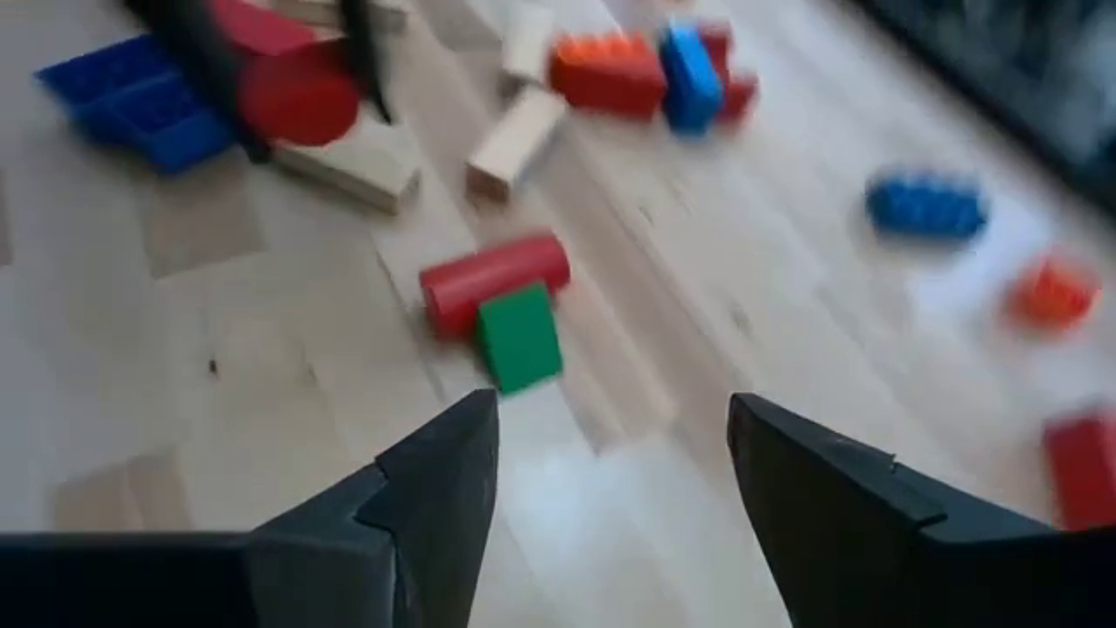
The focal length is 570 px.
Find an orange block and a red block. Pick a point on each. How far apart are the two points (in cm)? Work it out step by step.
Orange block: at (605, 70), depth ~ 32.3 cm
Red block: at (490, 273), depth ~ 23.7 cm
Difference in the image plane ~ 13.3 cm
Depth difference = 32.3 - 23.7 = 8.6 cm
Straight-line distance = sqrt(difference in the image plane**2 + depth difference**2) = sqrt(13.3**2 + 8.6**2) = 15.8 cm
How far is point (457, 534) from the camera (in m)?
0.079
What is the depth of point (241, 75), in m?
0.193
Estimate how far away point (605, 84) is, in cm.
33.0
